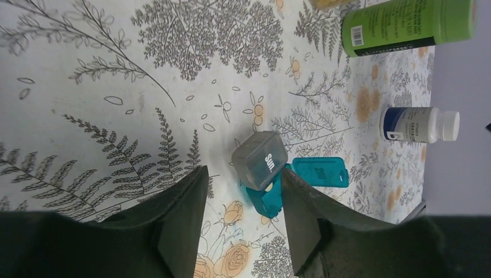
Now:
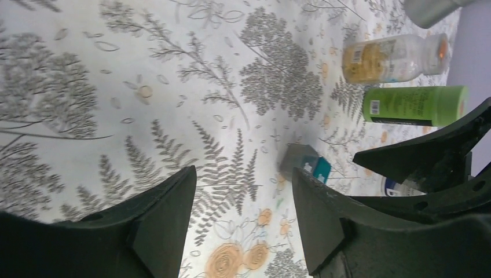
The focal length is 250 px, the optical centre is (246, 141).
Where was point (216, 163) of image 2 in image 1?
[133, 165]
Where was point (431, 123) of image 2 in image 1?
[434, 41]
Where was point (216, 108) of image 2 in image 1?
[104, 85]
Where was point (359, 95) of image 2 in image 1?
[334, 24]
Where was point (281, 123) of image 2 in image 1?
[227, 84]
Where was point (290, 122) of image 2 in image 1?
[241, 80]
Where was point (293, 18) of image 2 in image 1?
out of view
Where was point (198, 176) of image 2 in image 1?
[107, 193]
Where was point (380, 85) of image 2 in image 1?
[360, 4]
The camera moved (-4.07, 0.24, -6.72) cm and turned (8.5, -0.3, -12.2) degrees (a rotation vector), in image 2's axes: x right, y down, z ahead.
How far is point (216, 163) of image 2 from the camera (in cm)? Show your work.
Match in image 1: (133, 165)
Lens distortion: small
Without the rotation = (133, 165) rotated by (-8.5, 0.3, 12.2) degrees = (126, 178)
Disparity in x = 126 − 216 = -90 px
Pixels from centre = 126 − 246 = -120 px
Depth = (focal length × move right − pixels from centre × move ahead) / disparity = (250 × (-4.07) − (-120) × (-6.72)) / (-90) = (-1017.5 − 806.4) / (-90) = -1823.9 / (-90) = 20.3 cm
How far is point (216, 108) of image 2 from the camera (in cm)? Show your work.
Match in image 1: (104, 85)
Lens distortion: small
Without the rotation = (104, 85) rotated by (-8.5, 0.3, 12.2) degrees = (121, 95)
Disparity in x = 121 − 216 = -95 px
Pixels from centre = 121 − 246 = -125 px
Depth = (focal length × move right − pixels from centre × move ahead) / disparity = (250 × (-4.07) − (-125) × (-6.72)) / (-95) = (-1017.5 − 840) / (-95) = -1857.5 / (-95) = 19.6 cm
